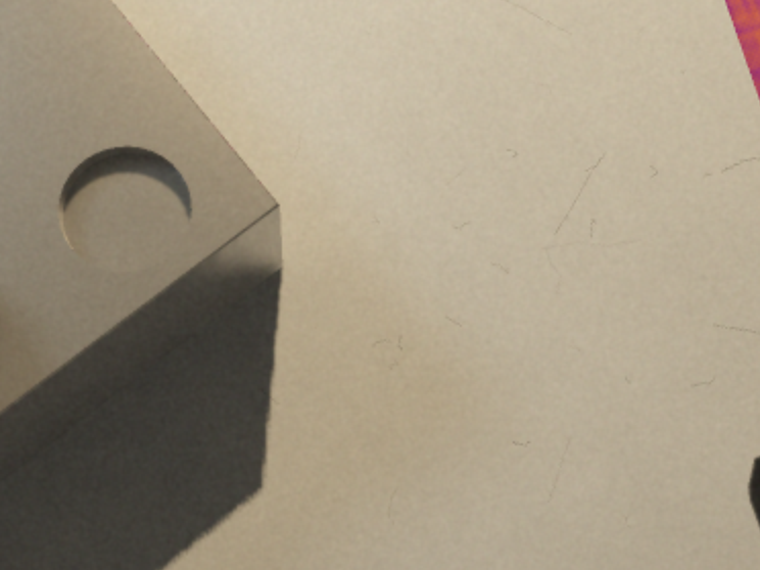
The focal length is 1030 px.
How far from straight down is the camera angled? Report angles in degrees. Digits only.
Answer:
13
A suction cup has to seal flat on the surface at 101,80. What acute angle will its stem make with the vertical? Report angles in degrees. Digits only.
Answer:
0
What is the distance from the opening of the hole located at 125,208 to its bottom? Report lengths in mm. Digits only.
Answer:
4
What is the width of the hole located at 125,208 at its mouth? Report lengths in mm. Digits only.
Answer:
26
